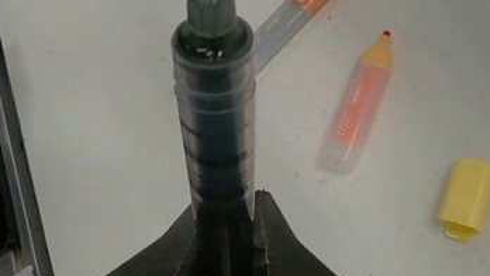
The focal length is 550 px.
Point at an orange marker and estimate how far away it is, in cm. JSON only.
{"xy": [294, 2], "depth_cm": 40.3}
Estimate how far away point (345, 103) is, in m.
0.358
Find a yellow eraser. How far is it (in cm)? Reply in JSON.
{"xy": [466, 196], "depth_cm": 30.8}
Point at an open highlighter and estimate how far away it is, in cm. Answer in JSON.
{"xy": [355, 104], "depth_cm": 35.5}
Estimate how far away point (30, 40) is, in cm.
50.8
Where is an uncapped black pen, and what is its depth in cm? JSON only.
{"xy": [214, 107], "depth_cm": 6.9}
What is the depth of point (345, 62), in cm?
38.4
